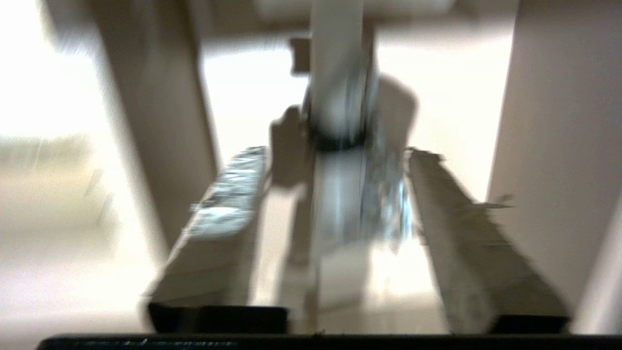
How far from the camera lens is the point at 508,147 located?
259mm

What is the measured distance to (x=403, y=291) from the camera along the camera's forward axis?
32.8cm

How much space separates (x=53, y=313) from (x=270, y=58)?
35.9cm

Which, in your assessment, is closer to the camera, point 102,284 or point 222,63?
point 222,63

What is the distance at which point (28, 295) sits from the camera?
12.71 inches

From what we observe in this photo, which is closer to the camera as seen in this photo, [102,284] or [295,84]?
[295,84]

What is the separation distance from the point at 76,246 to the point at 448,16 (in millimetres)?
390

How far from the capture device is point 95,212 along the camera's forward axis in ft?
0.950

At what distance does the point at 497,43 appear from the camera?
0.782 feet

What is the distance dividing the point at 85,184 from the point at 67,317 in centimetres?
17.1

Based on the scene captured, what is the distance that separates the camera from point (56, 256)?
30.6 centimetres

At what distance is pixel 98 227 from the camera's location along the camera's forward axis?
0.970 feet

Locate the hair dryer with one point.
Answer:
(335, 194)

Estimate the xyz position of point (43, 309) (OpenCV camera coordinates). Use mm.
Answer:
(-290, 146, 332)

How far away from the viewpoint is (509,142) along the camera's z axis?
0.256 m

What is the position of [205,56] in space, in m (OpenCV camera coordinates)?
(-0.081, -0.090, 0.235)

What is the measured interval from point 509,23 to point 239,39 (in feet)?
0.668
